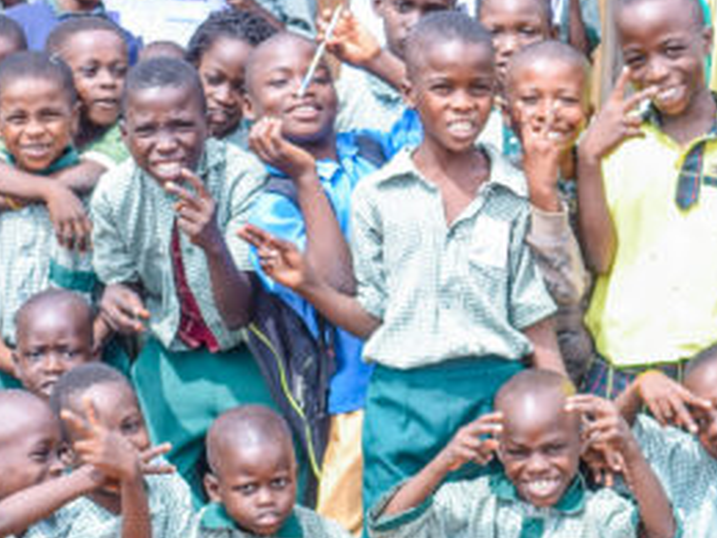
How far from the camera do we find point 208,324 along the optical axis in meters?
4.19

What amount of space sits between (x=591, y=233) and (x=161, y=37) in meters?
2.22

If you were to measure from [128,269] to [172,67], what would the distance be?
0.40m

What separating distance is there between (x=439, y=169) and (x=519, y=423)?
22.4 inches

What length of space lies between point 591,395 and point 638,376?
0.23 metres

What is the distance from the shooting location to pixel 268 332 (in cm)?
427

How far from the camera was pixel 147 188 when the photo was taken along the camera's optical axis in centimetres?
422

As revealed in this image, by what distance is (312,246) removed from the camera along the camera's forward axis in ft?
13.2

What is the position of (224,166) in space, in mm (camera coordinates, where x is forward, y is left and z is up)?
(4256, 262, 200)

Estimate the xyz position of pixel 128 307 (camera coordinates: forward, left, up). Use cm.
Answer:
(420, 45, -8)

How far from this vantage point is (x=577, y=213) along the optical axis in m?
3.99

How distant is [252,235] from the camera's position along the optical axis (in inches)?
150

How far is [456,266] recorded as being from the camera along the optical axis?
12.9ft

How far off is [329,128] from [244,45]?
393 millimetres

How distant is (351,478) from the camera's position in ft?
15.2

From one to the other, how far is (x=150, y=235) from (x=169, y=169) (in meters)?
0.21

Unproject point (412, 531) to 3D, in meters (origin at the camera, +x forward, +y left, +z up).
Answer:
(3.85, -0.10, -0.47)

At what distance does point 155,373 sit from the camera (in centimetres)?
426
